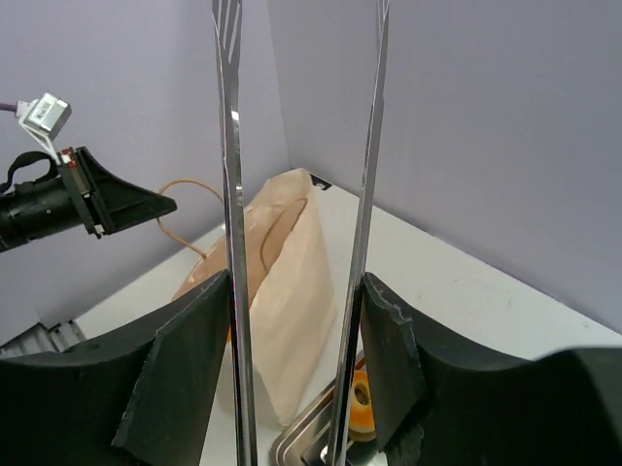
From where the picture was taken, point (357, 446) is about 0.586 m away.
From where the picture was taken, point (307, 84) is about 0.913 m away.
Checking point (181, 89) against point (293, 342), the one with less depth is point (293, 342).
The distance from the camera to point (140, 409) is 0.071 m.
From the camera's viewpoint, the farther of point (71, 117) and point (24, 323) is point (24, 323).
